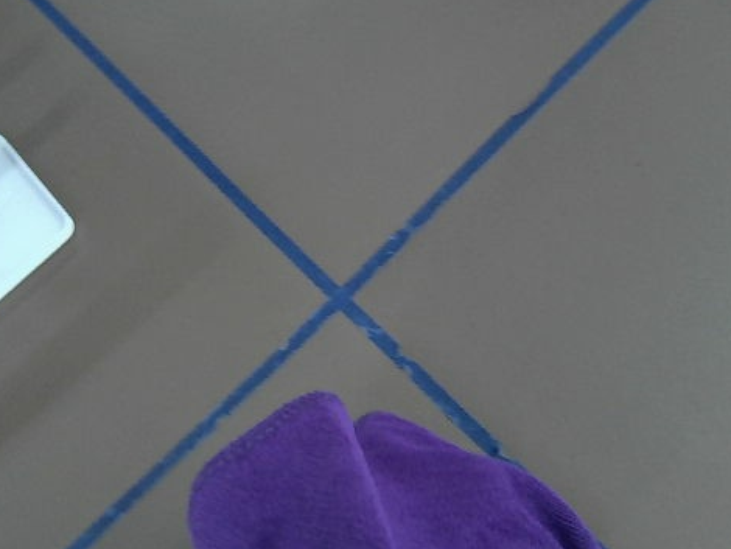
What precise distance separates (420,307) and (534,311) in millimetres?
67

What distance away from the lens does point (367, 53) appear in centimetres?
49.4

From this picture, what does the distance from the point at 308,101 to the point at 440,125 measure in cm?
9.1

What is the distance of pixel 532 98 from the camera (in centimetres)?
46.8

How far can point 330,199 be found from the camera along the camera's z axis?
0.464 metres

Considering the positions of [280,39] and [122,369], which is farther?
[280,39]

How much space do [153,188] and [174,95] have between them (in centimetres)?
7.1

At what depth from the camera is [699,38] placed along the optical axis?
465 mm

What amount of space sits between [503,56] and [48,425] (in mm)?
374

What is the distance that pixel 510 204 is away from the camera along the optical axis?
0.447 metres

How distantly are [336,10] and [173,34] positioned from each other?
0.119m

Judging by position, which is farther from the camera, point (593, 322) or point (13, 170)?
point (13, 170)

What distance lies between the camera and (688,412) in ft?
1.299

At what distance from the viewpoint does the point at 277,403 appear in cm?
42.5

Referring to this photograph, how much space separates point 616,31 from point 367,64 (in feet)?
0.534

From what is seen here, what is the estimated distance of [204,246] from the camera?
0.465 metres

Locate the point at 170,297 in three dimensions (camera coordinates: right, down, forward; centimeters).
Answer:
(-12.5, 1.5, 45.7)

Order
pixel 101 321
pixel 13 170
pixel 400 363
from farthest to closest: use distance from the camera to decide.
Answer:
pixel 13 170
pixel 101 321
pixel 400 363

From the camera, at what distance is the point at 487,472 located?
218 mm

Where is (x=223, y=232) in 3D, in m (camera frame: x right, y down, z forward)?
(-0.092, -0.027, 0.467)

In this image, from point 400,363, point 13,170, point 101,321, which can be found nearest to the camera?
point 400,363

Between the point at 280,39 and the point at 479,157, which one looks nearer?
the point at 479,157

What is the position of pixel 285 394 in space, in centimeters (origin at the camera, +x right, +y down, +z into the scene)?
(-4.8, 7.2, 42.7)
